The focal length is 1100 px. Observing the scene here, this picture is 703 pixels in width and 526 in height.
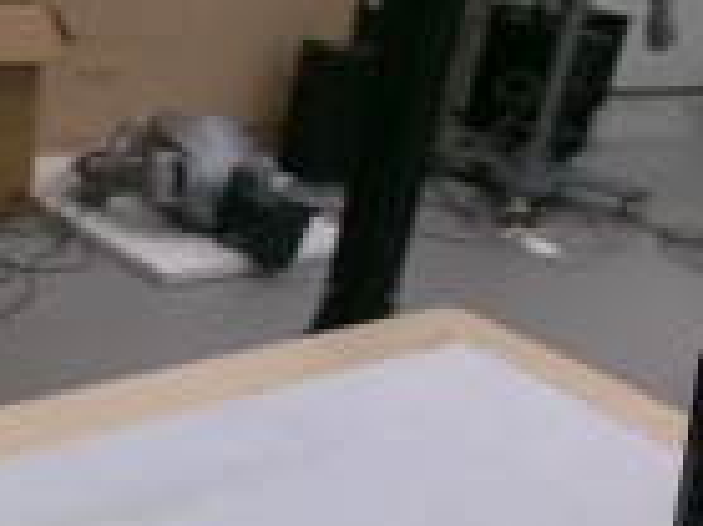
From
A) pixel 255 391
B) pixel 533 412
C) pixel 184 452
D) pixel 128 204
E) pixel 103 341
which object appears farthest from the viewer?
pixel 128 204

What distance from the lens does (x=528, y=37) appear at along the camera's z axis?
400.0 cm

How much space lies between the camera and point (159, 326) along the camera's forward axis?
2282 mm

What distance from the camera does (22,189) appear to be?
105.37 inches

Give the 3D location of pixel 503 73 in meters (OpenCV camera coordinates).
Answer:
(0.504, -0.654, 4.059)

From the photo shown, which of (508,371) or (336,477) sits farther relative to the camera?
(508,371)

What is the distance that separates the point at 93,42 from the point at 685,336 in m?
1.752

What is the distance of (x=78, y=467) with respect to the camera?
0.521m

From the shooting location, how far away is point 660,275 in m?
3.295

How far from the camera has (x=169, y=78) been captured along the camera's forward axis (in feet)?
10.936

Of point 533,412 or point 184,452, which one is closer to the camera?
point 184,452

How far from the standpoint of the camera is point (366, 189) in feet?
5.349

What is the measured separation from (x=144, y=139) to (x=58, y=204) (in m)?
0.278

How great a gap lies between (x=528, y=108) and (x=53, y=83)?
1739 mm

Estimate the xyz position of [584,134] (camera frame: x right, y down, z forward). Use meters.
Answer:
(0.828, -0.464, 4.309)

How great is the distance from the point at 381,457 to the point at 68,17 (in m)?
2.657

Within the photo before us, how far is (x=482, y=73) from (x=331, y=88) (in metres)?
0.847

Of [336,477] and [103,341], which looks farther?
[103,341]

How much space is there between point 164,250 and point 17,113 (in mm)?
484

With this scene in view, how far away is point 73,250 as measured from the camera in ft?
8.487

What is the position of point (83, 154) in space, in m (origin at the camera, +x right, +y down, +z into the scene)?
(-0.782, -0.316, 3.145)

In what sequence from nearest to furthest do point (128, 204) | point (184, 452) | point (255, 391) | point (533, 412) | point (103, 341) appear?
point (184, 452) < point (255, 391) < point (533, 412) < point (103, 341) < point (128, 204)

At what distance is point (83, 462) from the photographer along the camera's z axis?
52.9 cm
